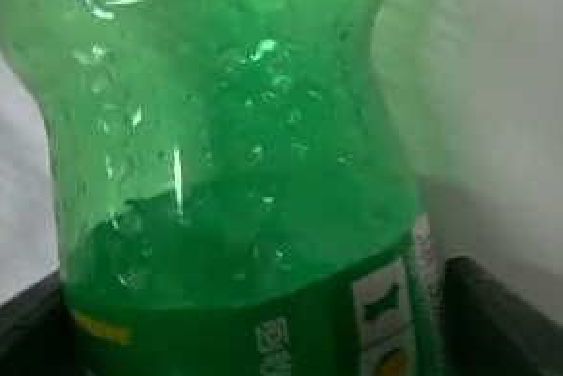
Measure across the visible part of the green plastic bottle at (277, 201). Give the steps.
Real size ≈ 5.4 cm
Endpoints: (59, 237), (414, 180)
Apparent size = √((414 - 59)² + (237 - 180)²) = 360 px
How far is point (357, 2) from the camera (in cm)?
11.0
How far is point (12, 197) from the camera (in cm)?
17.2
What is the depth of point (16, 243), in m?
0.174
